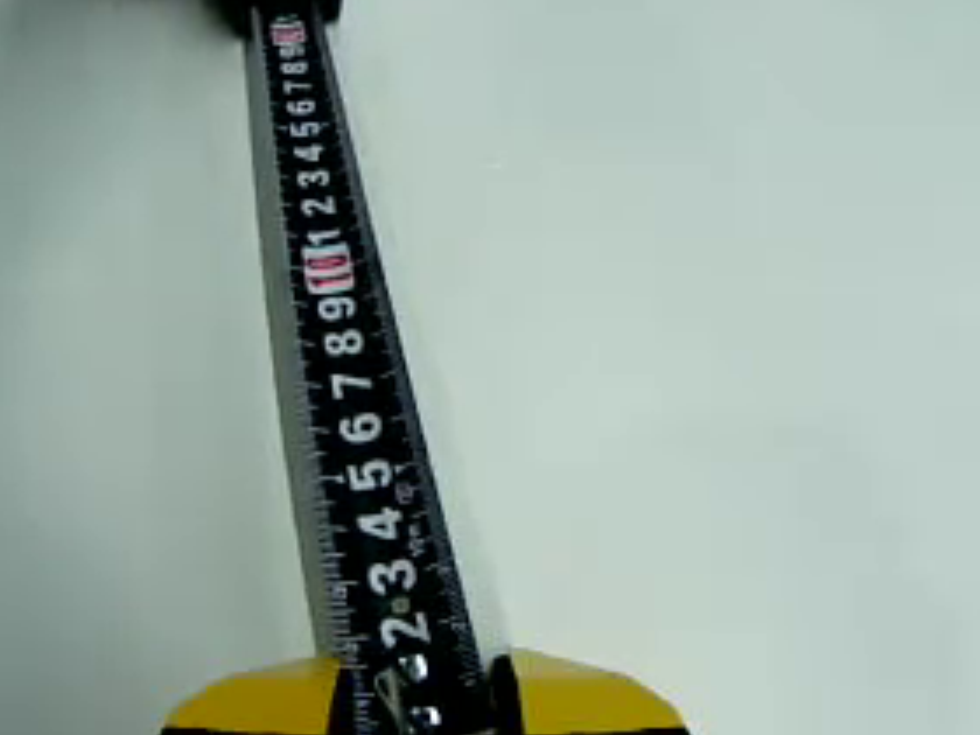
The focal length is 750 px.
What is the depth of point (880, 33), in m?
0.25
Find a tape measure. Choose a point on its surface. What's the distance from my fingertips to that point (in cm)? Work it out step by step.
Where the fingertips would meet: pixel (424, 654), depth ≈ 12.5 cm
Tape measure: pixel (369, 519), depth ≈ 13.6 cm
Ahead = object depth - fingertip depth = 13.6 - 12.5 = 1.1 cm
Right of the fingertips ≈ -1.0 cm
Down from the fingertips ≈ -2.3 cm
Straight-line distance = √(ahead² + right² + down²) = √(1.1² + (-1.0)² + (-2.3)²) = 2.7 cm
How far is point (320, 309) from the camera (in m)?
0.16
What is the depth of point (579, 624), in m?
0.13
